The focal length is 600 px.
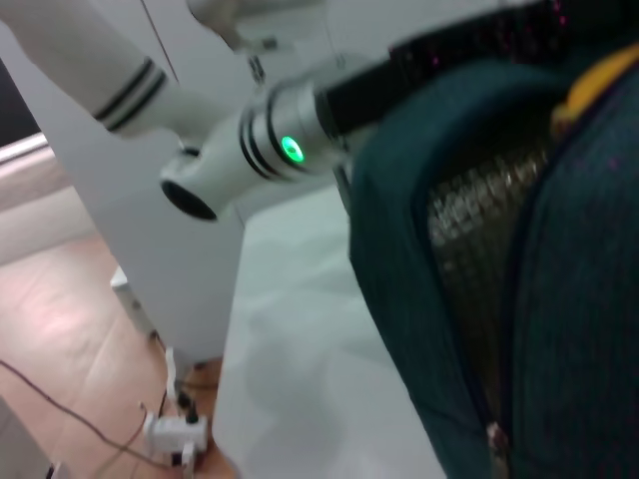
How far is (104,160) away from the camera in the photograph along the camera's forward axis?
144.4cm

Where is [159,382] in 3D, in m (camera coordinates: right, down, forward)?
(-0.516, 0.438, 1.884)

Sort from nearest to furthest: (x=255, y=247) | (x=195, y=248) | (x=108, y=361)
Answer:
(x=255, y=247) → (x=195, y=248) → (x=108, y=361)

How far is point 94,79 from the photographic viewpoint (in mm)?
403

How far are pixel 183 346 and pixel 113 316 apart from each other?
809mm

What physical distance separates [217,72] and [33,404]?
138.4cm

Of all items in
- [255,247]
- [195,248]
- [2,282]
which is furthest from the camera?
[2,282]

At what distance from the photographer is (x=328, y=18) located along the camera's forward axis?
116.5cm

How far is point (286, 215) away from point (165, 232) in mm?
921

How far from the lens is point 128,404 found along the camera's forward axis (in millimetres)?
1831

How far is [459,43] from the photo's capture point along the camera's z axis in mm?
275

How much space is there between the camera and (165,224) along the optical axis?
1.52 m

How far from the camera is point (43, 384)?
6.850 feet

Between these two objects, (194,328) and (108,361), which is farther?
(108,361)

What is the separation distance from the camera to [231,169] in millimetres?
404

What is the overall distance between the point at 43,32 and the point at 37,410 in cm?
187.6

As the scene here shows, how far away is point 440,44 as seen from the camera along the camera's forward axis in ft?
0.91

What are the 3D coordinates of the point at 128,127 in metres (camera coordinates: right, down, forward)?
(-0.140, -0.081, 0.431)

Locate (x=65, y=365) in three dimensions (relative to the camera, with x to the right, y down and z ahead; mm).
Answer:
(-926, 442, 2169)

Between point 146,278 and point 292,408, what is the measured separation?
1325mm

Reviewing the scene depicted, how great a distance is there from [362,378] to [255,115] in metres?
0.18

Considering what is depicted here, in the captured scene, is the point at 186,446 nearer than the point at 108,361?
Yes

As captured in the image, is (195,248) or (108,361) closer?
(195,248)
